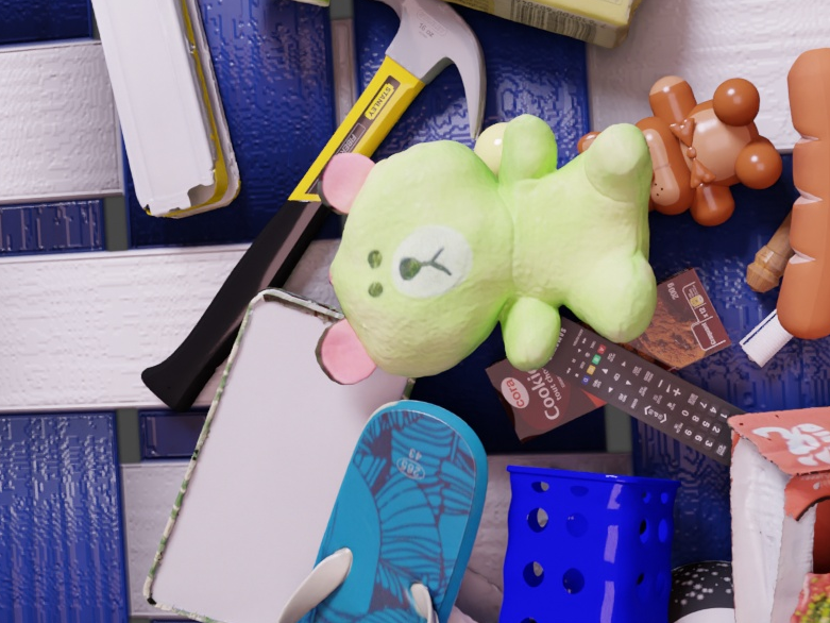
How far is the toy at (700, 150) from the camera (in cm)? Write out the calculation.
Endpoints: (722, 82), (721, 224)
True span ≈ 8.5 cm
Span in pixels = √((722 − 721)² + (224 − 82)²) = 142 px
Focal length ≈ 980 px
Depth = focal length × true span ÷ span in pixels = 980 × 8.5 ÷ 142 = 58.7 cm
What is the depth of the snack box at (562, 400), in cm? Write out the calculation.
Endpoints: (506, 405), (713, 304)
True span ≈ 14.3 cm
Span in pixels = √((713 − 506)² + (405 − 304)²) = 230 px
Depth = focal length × true span ÷ span in pixels = 980 × 14.3 ÷ 230 = 60.9 cm
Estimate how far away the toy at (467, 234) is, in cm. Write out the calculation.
Endpoints: (329, 270), (654, 272)
True span ≈ 18.7 cm
Span in pixels = √((654 − 329)² + (272 − 270)²) = 325 px
Depth = focal length × true span ÷ span in pixels = 980 × 18.7 ÷ 325 = 56.4 cm
